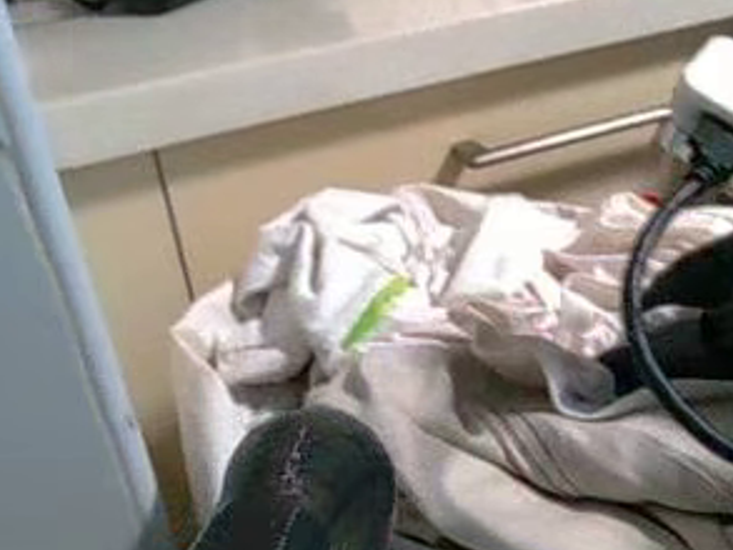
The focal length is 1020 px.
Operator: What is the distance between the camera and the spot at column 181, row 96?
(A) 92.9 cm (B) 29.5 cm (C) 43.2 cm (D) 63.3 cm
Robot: D
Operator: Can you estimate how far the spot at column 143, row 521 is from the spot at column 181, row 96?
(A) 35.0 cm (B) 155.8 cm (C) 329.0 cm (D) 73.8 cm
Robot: A
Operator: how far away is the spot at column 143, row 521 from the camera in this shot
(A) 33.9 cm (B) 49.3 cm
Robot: A
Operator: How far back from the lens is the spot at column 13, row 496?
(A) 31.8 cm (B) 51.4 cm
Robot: A
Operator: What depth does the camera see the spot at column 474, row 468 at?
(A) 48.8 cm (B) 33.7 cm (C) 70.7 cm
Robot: B
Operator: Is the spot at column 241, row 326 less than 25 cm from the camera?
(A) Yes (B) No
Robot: B
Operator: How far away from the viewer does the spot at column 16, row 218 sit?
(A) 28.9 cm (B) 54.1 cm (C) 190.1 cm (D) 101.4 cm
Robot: A
